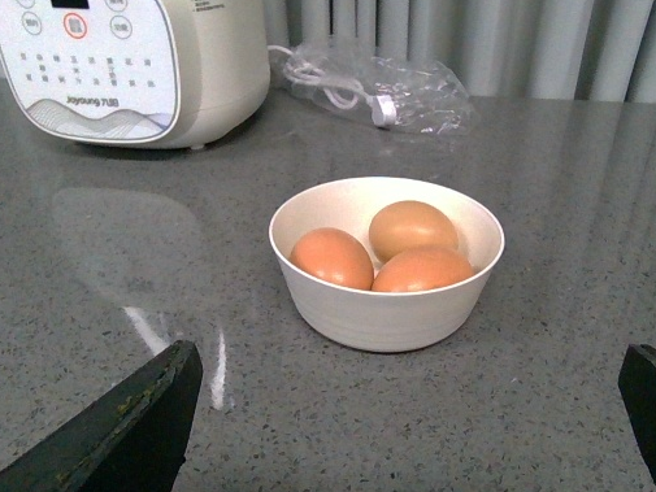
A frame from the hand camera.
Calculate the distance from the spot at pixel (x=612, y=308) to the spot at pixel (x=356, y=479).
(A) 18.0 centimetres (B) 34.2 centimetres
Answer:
(A)
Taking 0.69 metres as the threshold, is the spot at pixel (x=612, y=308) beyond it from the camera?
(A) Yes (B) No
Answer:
(B)
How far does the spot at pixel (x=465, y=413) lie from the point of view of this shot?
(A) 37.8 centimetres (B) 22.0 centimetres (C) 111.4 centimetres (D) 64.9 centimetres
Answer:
(B)
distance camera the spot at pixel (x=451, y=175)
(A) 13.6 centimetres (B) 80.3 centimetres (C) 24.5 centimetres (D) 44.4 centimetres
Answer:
(D)
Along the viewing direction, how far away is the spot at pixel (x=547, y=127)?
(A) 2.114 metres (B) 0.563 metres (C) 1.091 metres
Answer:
(B)
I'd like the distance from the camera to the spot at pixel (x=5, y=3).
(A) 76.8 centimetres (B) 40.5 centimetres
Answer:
(B)
